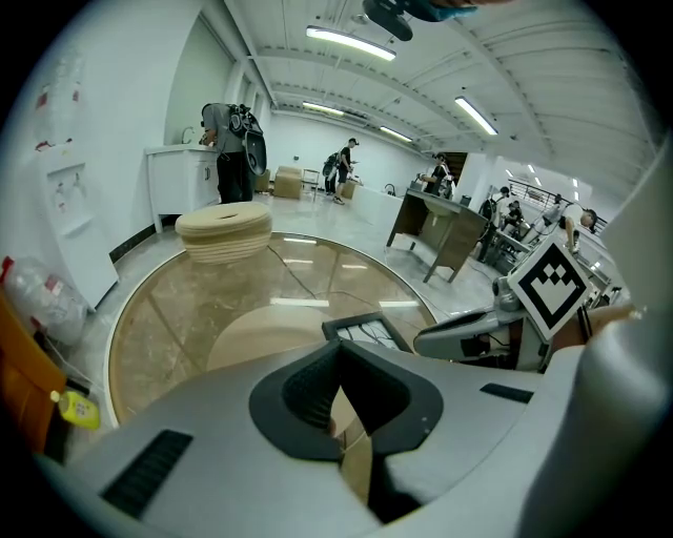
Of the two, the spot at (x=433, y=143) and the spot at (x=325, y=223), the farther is the spot at (x=433, y=143).
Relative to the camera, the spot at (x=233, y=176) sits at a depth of 1.32 m.
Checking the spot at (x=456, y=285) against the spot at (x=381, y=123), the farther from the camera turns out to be the spot at (x=381, y=123).
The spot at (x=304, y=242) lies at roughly 0.52 m from the camera.
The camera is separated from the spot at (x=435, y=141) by 3.95 m.
